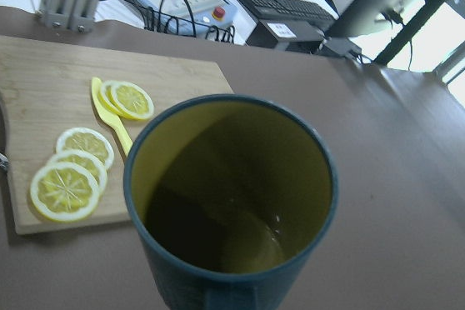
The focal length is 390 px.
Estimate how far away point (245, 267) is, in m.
0.186
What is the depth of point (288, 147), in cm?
16.2
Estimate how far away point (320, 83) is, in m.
0.805
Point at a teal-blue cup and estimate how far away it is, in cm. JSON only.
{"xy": [230, 178], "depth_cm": 19.1}
